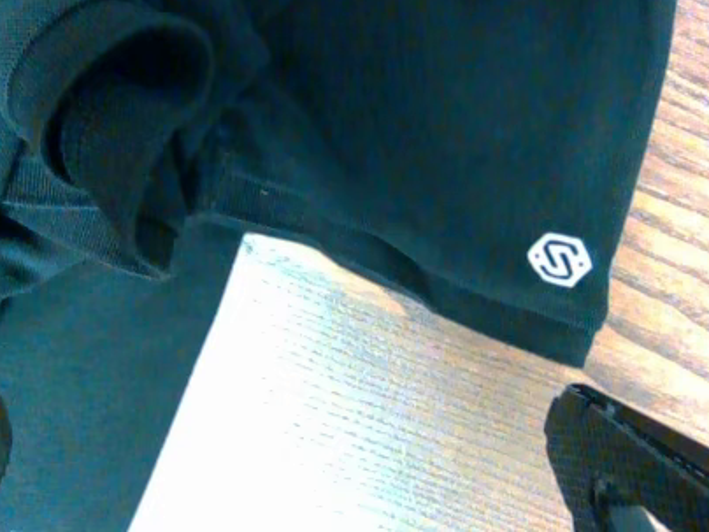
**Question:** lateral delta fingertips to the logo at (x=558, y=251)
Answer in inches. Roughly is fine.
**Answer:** right: 4

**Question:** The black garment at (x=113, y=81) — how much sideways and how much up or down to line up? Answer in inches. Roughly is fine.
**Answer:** left: 1 and up: 2

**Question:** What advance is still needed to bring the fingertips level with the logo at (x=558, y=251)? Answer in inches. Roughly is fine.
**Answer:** 4

